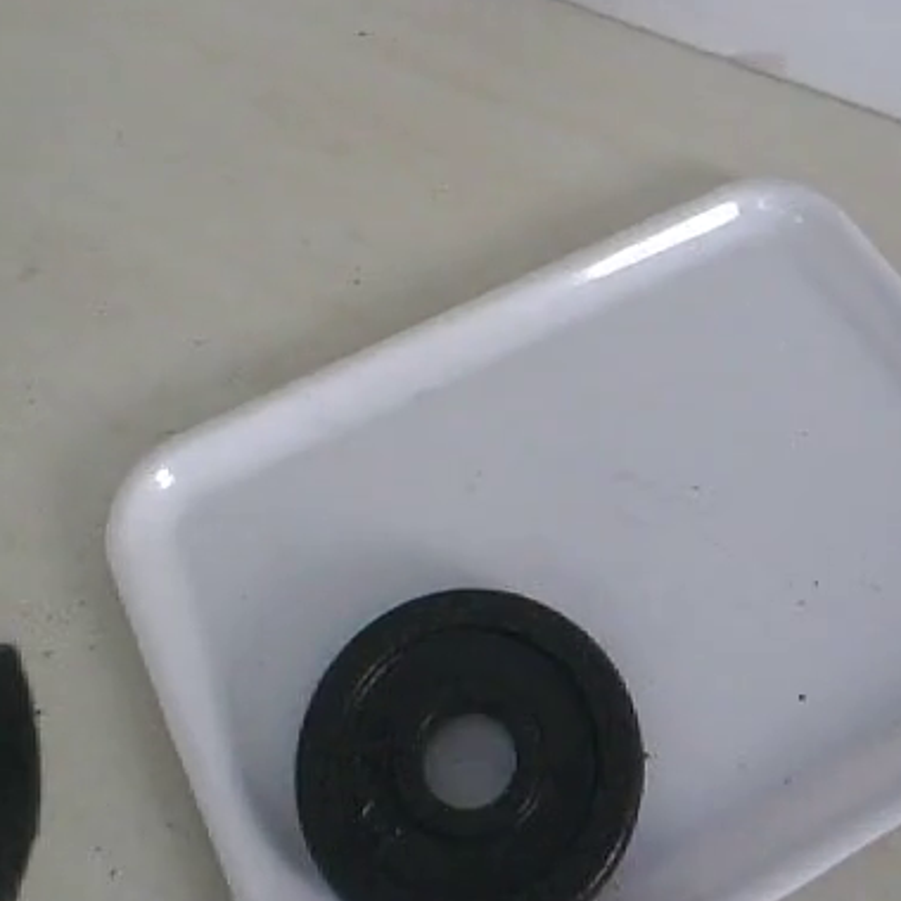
Seen from the wrist camera, is moving the black plate at pixel (470, 769) toward the tray at pixel (714, 451) a move to the right or to the left?
1: right 2: left
1

To bring the black plate at pixel (470, 769) over to the tray at pixel (714, 451), does the robot need to move it down or up in the image?
1: down 2: up
2

